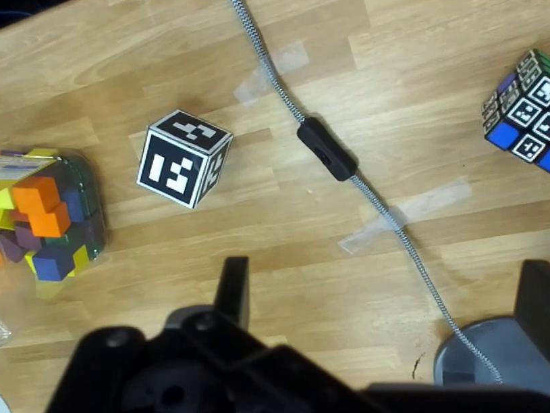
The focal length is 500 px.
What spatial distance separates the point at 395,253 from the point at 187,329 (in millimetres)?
366

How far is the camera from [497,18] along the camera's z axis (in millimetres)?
353

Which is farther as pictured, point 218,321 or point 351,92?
point 351,92

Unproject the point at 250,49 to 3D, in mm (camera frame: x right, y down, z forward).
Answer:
(-20, -128, 408)

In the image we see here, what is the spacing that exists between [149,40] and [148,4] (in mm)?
29

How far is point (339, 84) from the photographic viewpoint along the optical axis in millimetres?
402

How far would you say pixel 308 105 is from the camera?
0.415m

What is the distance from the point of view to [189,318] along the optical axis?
11.5cm

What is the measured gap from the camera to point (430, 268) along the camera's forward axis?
0.451 meters

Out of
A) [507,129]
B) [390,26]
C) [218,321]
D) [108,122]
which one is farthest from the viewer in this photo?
[108,122]

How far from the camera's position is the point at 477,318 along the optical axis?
0.460 m

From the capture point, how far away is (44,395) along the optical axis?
0.688 metres

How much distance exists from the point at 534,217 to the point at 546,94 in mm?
133

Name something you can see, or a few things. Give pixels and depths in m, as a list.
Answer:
- black switch (327, 149): 0.408 m

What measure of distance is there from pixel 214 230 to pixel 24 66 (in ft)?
0.760

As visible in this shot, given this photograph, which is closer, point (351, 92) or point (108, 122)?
point (351, 92)

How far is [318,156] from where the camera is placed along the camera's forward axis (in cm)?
41.7

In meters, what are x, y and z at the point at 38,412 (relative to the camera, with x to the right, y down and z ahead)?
(-0.334, 0.291, 0.708)
